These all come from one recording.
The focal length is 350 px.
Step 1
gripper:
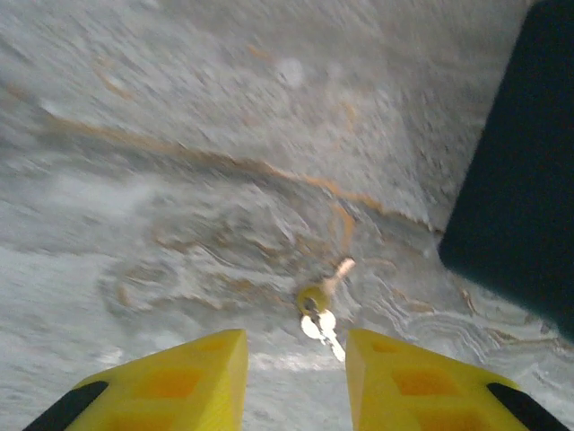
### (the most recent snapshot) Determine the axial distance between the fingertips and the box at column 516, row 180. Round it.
0.05 meters

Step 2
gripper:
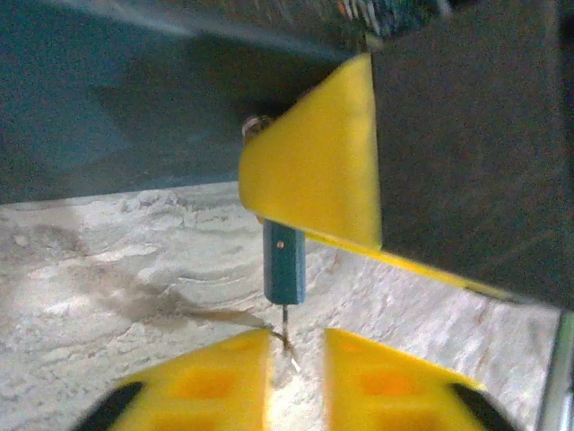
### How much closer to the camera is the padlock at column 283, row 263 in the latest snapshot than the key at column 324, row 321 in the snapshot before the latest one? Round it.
0.06 meters

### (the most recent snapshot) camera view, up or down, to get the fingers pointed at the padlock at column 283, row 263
up

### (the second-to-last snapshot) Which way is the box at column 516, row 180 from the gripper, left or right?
right

